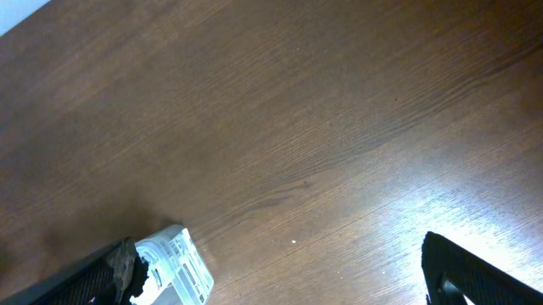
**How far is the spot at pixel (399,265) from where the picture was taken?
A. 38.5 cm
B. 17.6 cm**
A. 38.5 cm

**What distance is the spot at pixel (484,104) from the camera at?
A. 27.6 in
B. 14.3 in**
B. 14.3 in

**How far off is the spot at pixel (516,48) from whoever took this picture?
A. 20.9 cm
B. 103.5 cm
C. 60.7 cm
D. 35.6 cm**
D. 35.6 cm

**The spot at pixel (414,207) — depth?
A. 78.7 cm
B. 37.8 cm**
B. 37.8 cm

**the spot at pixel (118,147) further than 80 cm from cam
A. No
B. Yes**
A. No

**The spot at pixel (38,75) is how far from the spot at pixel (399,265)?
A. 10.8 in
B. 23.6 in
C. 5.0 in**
B. 23.6 in

